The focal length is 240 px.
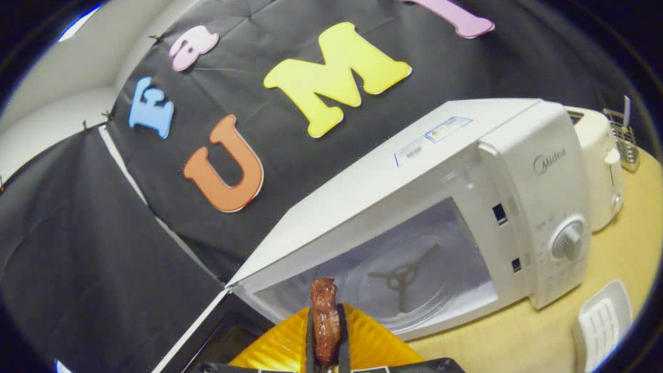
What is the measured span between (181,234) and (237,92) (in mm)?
672

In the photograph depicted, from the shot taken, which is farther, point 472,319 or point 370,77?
point 370,77

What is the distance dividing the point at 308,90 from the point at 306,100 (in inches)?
1.42

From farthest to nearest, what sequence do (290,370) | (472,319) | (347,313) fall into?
(472,319) > (347,313) > (290,370)

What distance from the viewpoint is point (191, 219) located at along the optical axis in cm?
77.5

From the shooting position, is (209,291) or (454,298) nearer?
(454,298)

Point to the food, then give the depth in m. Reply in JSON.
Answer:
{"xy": [324, 315], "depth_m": 0.100}

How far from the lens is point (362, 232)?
191mm

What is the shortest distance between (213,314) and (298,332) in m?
0.193

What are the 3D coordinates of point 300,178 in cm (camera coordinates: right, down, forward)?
(-9.3, -2.6, 67.9)

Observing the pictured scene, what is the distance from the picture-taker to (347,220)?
19.1 cm

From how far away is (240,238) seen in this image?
0.769 metres

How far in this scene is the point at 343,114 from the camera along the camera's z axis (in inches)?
24.09

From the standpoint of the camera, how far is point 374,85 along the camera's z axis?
0.571 metres

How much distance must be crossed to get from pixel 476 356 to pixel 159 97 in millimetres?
1230

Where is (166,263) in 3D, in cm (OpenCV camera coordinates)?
(-54.7, 27.1, 56.9)

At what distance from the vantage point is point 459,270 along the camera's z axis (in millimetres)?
283

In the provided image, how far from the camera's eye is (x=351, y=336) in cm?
8.8
